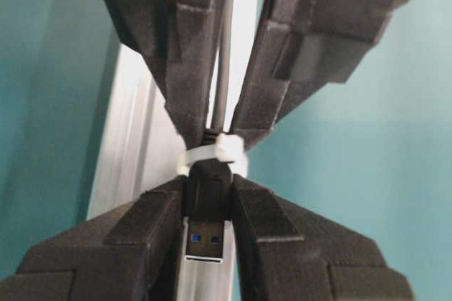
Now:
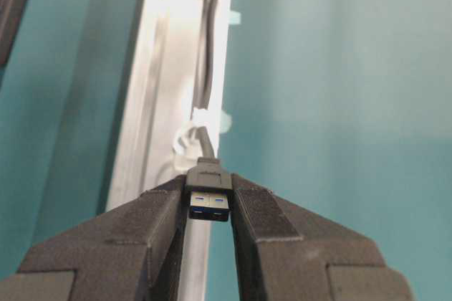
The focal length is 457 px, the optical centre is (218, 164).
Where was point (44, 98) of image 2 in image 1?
out of view
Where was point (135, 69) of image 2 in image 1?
[125, 52]
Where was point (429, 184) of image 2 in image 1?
out of view
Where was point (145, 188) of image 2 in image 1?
hidden
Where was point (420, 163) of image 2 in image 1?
out of view
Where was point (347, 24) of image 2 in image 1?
out of view
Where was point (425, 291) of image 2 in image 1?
out of view
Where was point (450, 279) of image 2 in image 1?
out of view
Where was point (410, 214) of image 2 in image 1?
out of view
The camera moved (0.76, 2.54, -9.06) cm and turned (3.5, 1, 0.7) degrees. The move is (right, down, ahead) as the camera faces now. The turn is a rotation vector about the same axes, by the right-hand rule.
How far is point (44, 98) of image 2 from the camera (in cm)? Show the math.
Same point in image 1: out of view, so can't triangulate
Depth ≈ 30.5 cm
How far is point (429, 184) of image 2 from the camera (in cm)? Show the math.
Same point in image 1: out of view, so can't triangulate
Depth ≈ 31.5 cm
